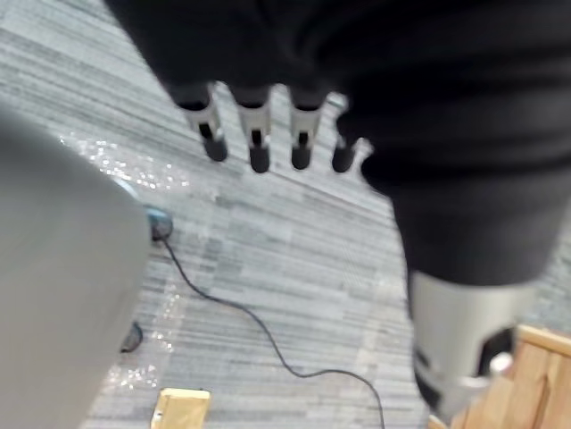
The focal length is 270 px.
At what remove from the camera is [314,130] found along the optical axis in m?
0.145

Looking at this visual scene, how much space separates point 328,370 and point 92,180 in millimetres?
737

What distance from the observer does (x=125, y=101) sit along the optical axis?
51.6 centimetres

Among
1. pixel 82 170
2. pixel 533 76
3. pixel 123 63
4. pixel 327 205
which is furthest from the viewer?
pixel 327 205

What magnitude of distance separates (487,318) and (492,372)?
26 millimetres

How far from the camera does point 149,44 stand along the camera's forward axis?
70 millimetres

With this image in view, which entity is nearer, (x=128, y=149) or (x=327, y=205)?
(x=128, y=149)

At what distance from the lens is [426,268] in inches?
2.69

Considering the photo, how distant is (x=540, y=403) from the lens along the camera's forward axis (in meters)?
0.644

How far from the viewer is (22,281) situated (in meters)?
0.107

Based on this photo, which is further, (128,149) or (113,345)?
(128,149)

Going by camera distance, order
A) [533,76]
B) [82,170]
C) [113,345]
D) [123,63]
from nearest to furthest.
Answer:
[533,76] < [82,170] < [113,345] < [123,63]

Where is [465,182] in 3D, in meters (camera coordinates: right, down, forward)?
(0.035, -0.008, 0.054)

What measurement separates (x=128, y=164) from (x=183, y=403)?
0.516 metres

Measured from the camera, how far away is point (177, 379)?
0.579 m

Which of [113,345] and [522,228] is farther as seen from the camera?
[113,345]

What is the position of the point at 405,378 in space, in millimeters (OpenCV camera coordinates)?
(345, 476, 817)

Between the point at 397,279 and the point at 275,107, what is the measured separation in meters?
0.580

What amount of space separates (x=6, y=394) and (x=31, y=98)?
560mm

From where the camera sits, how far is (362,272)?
0.745 meters

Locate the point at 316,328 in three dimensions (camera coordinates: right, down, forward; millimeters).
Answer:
(64, 279, 701)

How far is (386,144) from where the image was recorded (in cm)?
6.0

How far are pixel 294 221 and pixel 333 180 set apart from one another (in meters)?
0.149
